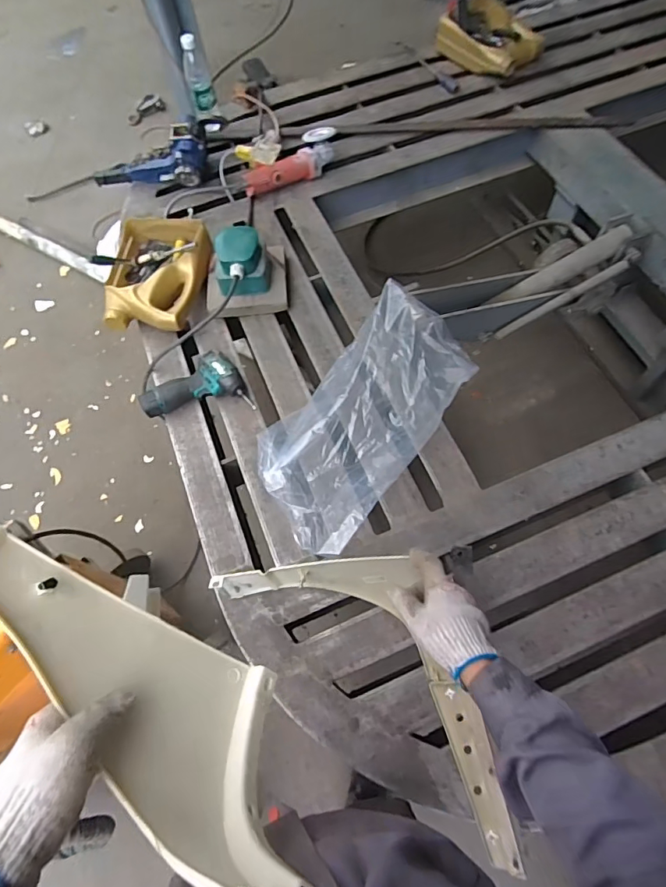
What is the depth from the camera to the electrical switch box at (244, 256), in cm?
105.4
